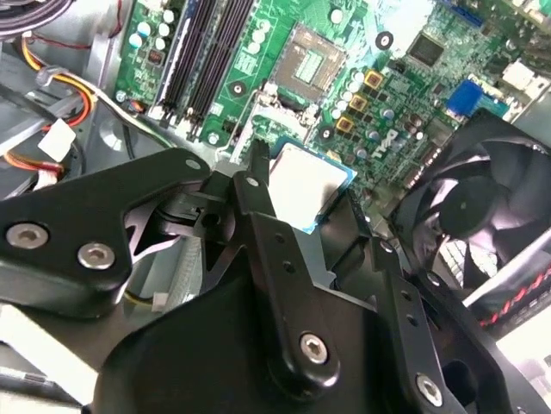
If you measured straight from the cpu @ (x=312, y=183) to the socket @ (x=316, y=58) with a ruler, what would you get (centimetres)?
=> 12.6 centimetres
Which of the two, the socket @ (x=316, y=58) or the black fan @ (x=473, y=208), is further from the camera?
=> the socket
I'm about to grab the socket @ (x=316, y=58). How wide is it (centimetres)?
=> 4.0 centimetres
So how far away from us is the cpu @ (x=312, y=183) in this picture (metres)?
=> 0.147 metres
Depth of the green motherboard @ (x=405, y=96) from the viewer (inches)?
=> 9.9 inches
